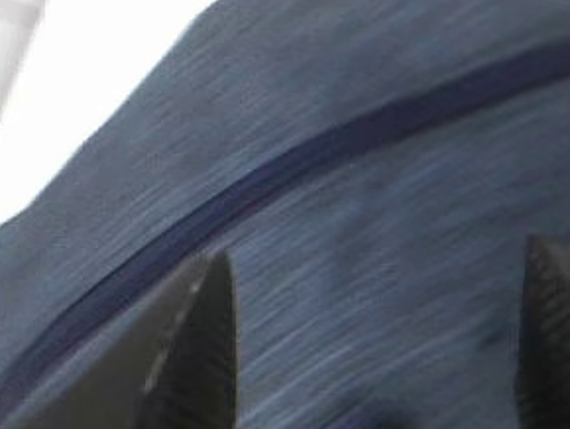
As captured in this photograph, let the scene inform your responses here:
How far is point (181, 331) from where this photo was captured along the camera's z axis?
98 mm

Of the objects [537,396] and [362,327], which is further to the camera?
[362,327]

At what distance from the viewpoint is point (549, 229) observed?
0.631 ft

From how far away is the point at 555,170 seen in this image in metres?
0.195

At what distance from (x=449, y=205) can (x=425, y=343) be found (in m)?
0.027

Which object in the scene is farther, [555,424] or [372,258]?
[372,258]

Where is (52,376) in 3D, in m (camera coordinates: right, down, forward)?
(-0.052, 0.036, 0.229)

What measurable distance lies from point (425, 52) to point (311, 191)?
38mm

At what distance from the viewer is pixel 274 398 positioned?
188 mm

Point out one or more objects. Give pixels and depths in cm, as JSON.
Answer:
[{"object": "zipper", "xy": [342, 156], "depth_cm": 19.4}]

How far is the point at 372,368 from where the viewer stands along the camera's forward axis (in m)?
0.184

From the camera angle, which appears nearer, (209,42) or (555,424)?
(555,424)

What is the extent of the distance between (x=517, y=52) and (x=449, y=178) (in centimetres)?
3.2

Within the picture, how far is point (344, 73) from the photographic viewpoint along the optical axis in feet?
0.654

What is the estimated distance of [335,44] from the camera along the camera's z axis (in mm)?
204

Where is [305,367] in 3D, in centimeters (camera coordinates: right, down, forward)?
(0.4, 2.9, 18.7)

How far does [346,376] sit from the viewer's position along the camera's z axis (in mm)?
184

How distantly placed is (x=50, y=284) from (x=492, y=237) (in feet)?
0.357
